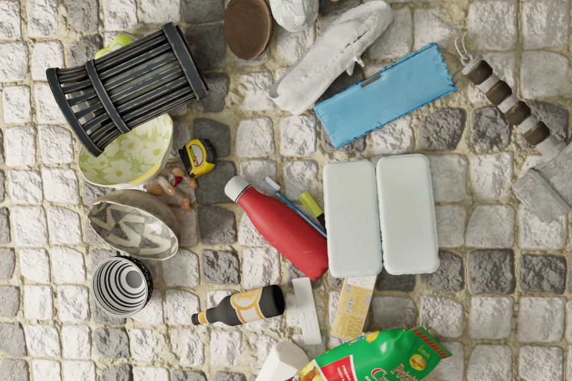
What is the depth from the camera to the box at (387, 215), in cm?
99.4
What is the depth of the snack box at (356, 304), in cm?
104.9
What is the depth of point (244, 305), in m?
1.081
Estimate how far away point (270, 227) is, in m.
1.020
